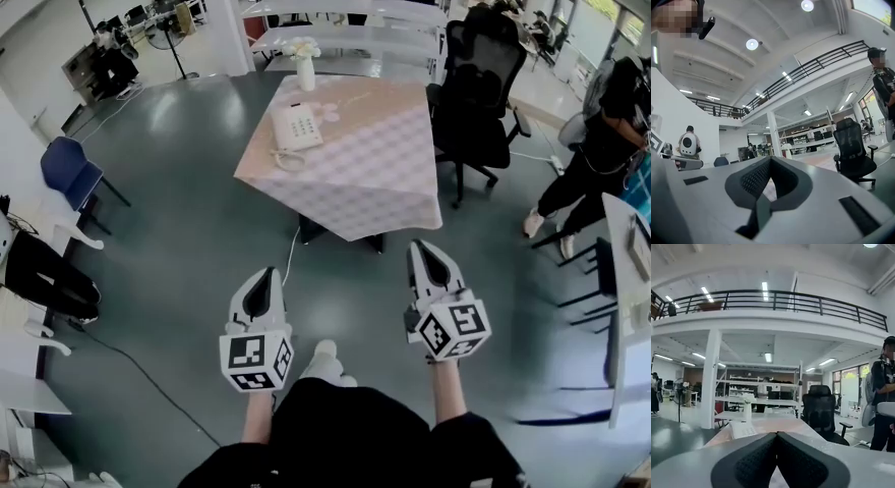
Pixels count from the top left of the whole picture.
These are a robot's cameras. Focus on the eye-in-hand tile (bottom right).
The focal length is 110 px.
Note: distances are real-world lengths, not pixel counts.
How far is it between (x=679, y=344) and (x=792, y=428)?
18.327 feet

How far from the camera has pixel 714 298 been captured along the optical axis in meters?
3.134

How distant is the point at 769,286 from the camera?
5514 millimetres

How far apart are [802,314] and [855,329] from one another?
1.550 m

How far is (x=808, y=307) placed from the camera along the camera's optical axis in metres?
3.095

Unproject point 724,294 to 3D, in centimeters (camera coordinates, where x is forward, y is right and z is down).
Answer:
(331.3, -158.5, -234.2)

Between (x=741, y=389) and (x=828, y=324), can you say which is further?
(x=741, y=389)

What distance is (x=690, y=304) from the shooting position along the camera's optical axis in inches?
120.06

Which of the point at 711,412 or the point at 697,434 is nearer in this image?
the point at 697,434

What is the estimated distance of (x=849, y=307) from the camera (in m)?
3.145

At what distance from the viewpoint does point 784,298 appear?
306.9 centimetres

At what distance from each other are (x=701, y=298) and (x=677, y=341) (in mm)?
2087

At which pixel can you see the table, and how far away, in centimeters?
(763, 425), 95.8 centimeters

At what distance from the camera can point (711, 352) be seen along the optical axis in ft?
8.376

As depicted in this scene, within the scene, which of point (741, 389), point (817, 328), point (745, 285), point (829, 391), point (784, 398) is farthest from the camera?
point (741, 389)

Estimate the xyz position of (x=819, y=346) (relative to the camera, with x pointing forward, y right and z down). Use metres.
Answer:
(4.053, 1.708, -0.719)

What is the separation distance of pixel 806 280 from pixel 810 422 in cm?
435.6

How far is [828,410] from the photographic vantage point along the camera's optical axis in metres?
1.583
